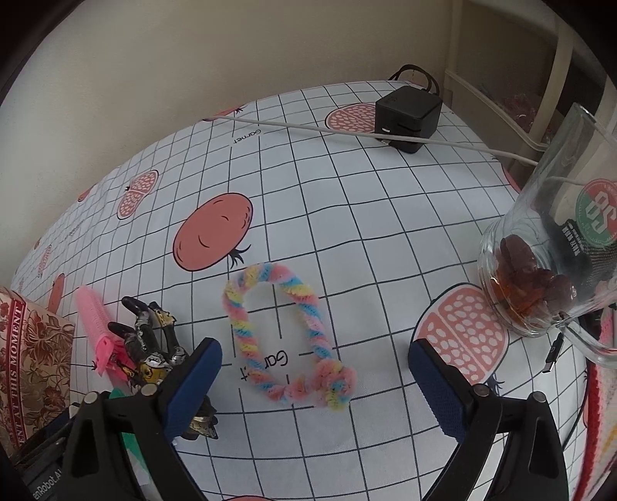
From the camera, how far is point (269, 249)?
0.486 feet

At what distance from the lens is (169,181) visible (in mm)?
200

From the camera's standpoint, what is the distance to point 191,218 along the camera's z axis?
0.17m

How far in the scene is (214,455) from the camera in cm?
10.1

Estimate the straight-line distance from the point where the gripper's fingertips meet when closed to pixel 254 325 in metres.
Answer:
0.03

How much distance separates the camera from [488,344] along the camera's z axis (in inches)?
4.09

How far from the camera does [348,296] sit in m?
0.13

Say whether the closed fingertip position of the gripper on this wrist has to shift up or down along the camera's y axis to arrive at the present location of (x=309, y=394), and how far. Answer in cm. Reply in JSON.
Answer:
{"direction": "down", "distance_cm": 2.3}

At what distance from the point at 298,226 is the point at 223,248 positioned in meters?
0.05

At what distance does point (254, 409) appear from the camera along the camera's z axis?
0.11 meters

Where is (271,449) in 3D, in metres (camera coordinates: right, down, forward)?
(-0.022, 0.097, 0.100)

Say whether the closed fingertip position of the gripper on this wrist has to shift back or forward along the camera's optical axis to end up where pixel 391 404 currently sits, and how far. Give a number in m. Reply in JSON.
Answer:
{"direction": "back", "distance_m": 0.027}

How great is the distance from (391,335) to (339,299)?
3.5 cm

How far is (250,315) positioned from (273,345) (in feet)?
0.07

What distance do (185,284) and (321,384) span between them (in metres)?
0.11

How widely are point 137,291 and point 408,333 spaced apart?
19.6 centimetres

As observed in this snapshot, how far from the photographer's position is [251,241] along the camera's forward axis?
153mm

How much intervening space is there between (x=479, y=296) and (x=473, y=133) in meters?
0.18

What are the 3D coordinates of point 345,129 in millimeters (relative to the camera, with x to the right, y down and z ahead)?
(31, -131, 189)

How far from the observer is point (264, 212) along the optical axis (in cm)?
16.1

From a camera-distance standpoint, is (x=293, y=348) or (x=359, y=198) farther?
(x=359, y=198)

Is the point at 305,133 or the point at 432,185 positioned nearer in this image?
the point at 432,185

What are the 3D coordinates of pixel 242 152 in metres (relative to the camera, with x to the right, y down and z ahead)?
(-0.065, -0.111, 0.195)

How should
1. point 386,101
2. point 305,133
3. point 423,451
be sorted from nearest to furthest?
point 423,451, point 386,101, point 305,133

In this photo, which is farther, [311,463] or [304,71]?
[304,71]

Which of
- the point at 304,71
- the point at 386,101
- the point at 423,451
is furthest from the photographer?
the point at 304,71

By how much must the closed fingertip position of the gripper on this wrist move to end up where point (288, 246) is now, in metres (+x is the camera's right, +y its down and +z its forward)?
(-0.016, -0.052, 0.018)
